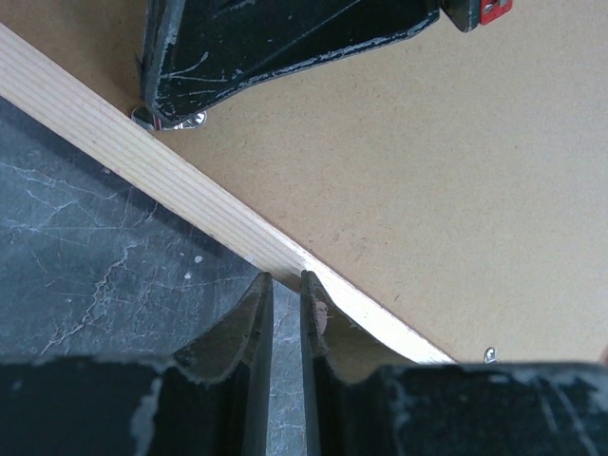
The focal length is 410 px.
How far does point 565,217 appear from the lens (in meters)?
0.23

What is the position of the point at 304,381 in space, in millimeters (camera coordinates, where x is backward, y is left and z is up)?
(-120, 0, -45)

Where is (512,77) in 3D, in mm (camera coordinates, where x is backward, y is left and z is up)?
(-189, -95, 69)

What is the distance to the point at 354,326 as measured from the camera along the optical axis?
9.5cm

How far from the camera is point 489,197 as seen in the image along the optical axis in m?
0.20

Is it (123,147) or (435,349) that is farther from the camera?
(435,349)

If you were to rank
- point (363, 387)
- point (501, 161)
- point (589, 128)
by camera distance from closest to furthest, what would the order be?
point (363, 387)
point (501, 161)
point (589, 128)

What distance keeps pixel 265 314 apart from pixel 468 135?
131 mm

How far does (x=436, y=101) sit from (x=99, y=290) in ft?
0.50

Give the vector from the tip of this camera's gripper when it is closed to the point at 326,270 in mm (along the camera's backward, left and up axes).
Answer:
(-13, -16, 2)

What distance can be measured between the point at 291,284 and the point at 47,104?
94 mm

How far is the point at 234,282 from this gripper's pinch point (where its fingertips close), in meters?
0.02

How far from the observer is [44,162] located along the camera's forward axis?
0.411ft

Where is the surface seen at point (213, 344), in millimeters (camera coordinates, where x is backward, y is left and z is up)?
(-82, 18, -24)

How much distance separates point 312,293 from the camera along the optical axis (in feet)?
0.39

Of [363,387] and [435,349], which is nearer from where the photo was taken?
[363,387]

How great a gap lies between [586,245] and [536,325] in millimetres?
55

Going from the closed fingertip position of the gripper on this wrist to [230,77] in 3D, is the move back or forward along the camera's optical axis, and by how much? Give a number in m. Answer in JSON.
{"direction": "back", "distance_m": 0.038}

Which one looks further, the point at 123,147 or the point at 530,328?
the point at 530,328

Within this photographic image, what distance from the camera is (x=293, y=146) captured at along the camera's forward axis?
152 mm

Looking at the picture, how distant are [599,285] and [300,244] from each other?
208 mm

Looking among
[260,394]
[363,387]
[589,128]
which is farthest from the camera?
[589,128]

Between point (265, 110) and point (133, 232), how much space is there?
0.06 meters

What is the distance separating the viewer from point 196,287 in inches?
6.10

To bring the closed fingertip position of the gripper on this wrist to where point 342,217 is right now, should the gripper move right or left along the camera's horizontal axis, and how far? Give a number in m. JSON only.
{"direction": "right", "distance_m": 0.022}

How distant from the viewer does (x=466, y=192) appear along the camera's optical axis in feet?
0.63

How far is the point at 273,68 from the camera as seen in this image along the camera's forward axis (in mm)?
110
